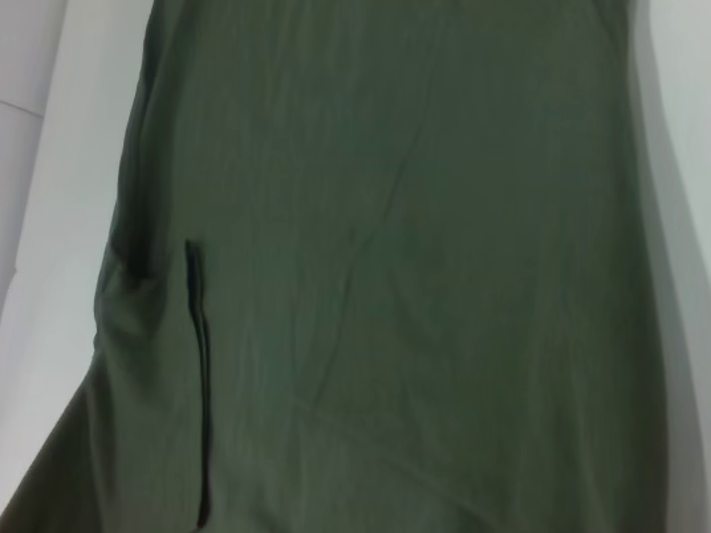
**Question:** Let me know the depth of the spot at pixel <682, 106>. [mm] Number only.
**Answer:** 243

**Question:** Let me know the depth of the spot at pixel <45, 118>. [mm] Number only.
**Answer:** 1038

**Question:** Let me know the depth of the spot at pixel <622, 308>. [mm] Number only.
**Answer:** 239

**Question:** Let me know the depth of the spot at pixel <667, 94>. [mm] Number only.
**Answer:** 248

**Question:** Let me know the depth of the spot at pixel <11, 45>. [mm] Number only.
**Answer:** 1077

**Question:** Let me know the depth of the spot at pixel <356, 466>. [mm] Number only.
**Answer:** 312

